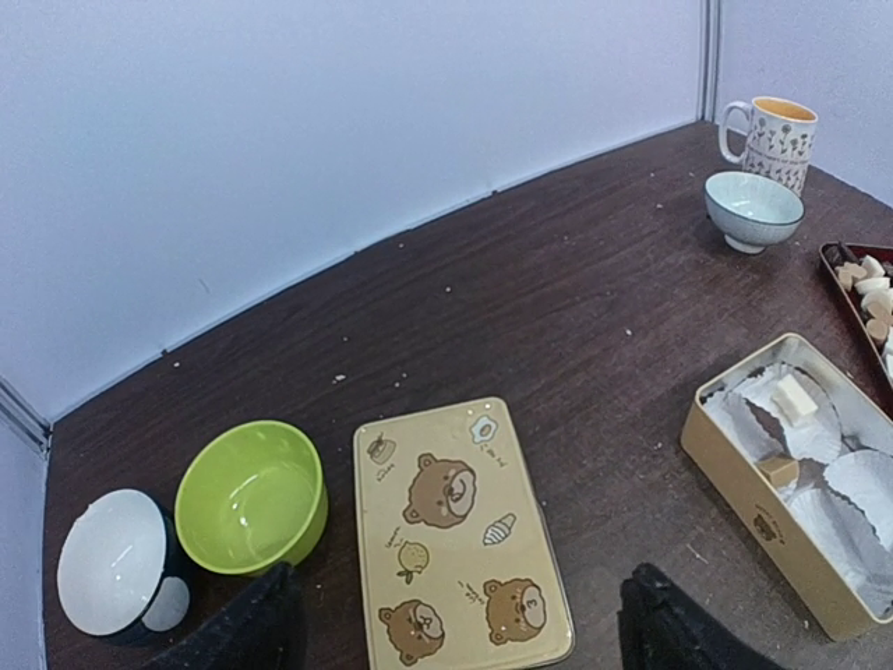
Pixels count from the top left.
**Question:** Along the gripper's pointing direction, would the bear-print lid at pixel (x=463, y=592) lie beyond a 180 mm advance? Answer yes or no.
**Answer:** No

**Question:** In which direction and by how much should the end effector translate sideways to align with the green bowl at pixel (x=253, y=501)?
**Answer:** From here, 154 mm to the left.

**Question:** what's the forward distance to the green bowl from the fingertips along the tool axis
**Answer:** Still 173 mm.

